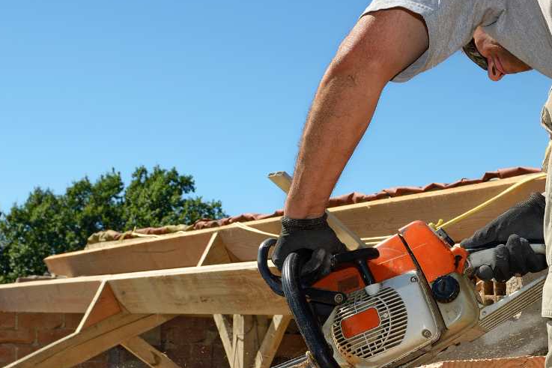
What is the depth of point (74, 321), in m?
6.379
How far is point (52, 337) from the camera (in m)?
6.203
